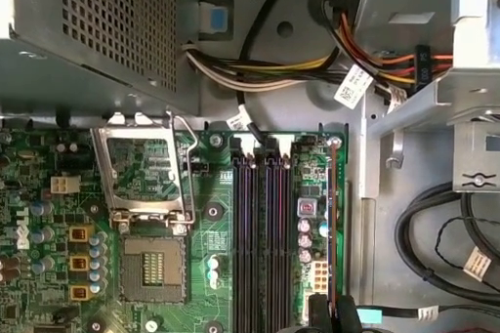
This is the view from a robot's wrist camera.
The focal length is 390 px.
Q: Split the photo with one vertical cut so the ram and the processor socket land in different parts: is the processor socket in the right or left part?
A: Left
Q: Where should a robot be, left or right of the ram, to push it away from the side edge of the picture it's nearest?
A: Right
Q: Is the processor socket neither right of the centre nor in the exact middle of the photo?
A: Yes
